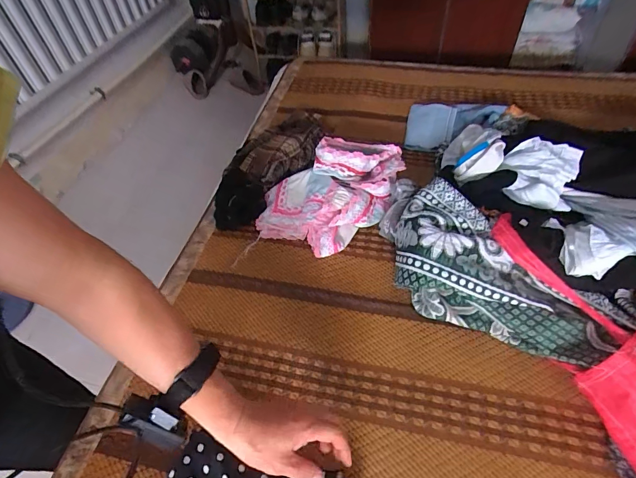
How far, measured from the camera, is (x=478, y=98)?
44.96 inches

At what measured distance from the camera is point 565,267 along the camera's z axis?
1.826 ft

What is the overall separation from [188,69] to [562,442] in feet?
7.657

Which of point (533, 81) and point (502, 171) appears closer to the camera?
point (502, 171)

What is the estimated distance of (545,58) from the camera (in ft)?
7.479

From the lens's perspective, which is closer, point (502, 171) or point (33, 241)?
point (33, 241)

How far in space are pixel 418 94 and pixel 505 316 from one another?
0.798m

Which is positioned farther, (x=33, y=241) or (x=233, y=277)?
(x=233, y=277)

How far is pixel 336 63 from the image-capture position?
1.128 m

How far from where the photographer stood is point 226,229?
75.3 centimetres

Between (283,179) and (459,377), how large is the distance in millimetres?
510

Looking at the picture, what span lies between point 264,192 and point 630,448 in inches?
27.99

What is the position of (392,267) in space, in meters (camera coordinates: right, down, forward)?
(0.133, 0.051, 0.665)

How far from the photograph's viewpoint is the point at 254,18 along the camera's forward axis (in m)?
1.847

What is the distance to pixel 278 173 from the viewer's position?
0.785 metres

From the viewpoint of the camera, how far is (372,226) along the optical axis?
728mm

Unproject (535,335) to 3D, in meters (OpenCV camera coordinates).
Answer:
(0.309, 0.137, 0.527)

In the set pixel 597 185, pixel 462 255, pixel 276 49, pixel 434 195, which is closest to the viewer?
pixel 462 255

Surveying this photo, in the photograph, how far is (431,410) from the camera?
1.693ft

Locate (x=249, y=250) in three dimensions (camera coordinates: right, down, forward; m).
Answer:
(-0.133, 0.022, 0.717)

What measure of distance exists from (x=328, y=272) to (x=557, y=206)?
0.416m

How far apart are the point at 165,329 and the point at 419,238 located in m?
0.369

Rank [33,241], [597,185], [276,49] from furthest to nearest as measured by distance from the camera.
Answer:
[276,49] → [597,185] → [33,241]
